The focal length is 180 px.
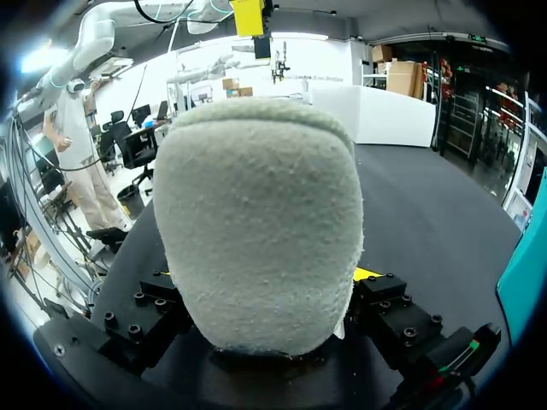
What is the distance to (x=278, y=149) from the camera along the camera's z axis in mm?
40

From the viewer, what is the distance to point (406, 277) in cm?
11.0

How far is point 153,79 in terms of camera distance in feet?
8.73

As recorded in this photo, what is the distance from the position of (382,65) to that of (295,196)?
4989 mm

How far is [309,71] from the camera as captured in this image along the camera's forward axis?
344.4 centimetres

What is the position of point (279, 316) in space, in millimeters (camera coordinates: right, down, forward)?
(2, 36, 48)

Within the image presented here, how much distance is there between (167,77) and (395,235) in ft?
6.97

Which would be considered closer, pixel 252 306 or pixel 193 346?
pixel 252 306

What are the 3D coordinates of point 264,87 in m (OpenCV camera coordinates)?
(-0.232, -2.552, 3.469)

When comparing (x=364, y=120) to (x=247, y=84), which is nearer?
(x=364, y=120)

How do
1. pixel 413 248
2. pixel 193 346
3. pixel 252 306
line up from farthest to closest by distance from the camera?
1. pixel 413 248
2. pixel 193 346
3. pixel 252 306

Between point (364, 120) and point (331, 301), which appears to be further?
point (364, 120)

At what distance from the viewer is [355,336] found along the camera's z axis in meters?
0.08

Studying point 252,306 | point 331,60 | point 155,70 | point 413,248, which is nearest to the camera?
point 252,306

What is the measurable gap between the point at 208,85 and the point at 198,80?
2.58m

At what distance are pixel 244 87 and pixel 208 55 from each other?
2533 mm

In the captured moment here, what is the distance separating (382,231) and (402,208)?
0.06m

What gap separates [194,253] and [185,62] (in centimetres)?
204.0

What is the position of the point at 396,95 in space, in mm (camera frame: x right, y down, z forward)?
(293, -257, 307)

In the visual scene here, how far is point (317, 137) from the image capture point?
0.04 meters

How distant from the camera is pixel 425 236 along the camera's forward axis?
0.14 m

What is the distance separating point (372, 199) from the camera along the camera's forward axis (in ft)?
0.66

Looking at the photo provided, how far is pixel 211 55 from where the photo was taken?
4.036ft
